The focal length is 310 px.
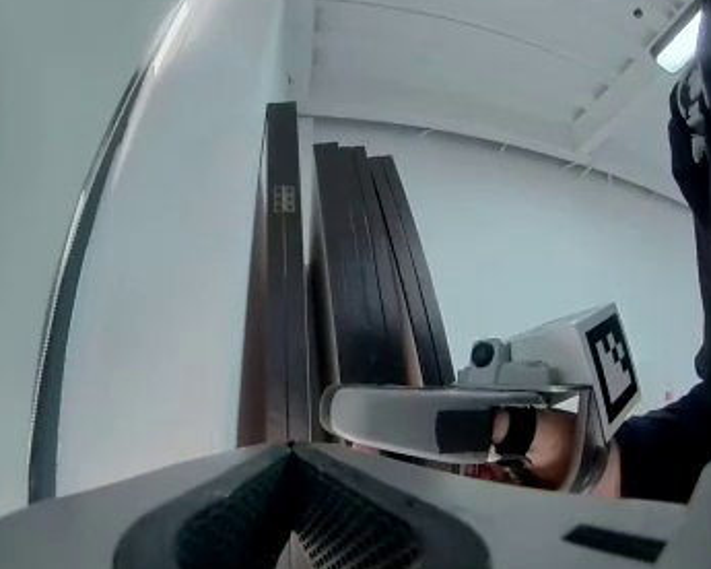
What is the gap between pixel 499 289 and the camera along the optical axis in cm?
169.9

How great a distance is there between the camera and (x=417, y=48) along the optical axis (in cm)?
146.2

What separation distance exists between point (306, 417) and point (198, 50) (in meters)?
0.736

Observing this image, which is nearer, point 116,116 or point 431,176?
point 116,116

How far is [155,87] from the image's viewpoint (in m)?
0.465

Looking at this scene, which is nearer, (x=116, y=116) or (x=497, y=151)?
(x=116, y=116)

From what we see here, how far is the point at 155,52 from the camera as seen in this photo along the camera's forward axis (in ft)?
1.548

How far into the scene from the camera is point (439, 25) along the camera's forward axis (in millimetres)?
1343

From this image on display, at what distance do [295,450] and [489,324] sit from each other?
169.2cm

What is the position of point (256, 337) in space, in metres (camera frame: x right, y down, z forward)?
(-0.147, 0.080, 0.446)

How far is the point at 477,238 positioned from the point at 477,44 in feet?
3.423

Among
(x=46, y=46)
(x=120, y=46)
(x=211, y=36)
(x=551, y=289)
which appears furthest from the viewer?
(x=551, y=289)

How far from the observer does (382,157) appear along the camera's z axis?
719 mm

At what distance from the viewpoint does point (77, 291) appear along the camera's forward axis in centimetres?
33.8

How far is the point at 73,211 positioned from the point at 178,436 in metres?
0.359

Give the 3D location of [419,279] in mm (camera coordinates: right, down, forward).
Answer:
(131, -11, 649)

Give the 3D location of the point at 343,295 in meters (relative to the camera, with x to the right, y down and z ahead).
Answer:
(-0.023, 0.022, 0.600)

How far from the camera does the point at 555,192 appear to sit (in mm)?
2057

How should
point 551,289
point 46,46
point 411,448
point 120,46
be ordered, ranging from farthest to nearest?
1. point 551,289
2. point 120,46
3. point 46,46
4. point 411,448

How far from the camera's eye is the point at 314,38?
1371 millimetres

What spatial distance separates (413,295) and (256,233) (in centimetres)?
33.0

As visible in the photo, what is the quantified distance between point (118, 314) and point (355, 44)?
5.653 feet

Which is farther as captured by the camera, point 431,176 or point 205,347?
point 431,176
